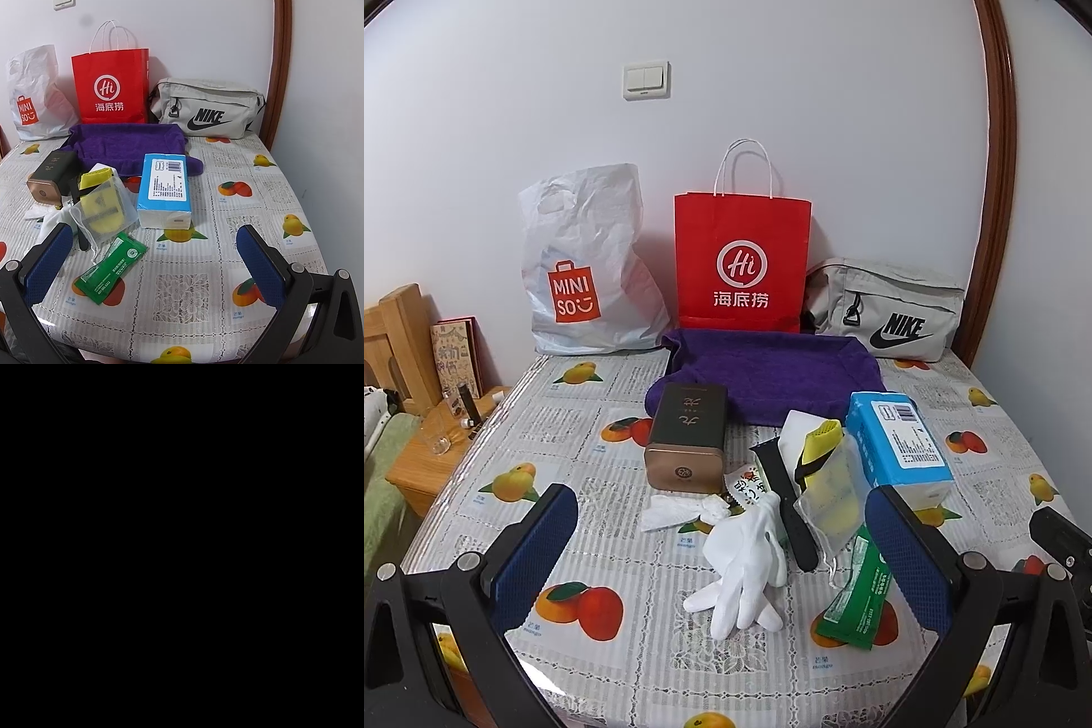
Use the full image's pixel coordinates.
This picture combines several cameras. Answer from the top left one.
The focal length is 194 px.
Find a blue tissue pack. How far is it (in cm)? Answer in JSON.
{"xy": [167, 192], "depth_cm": 33.2}
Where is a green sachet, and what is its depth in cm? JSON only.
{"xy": [110, 268], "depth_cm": 26.9}
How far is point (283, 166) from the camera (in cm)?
63.9
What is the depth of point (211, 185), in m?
0.430
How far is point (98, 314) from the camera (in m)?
0.208
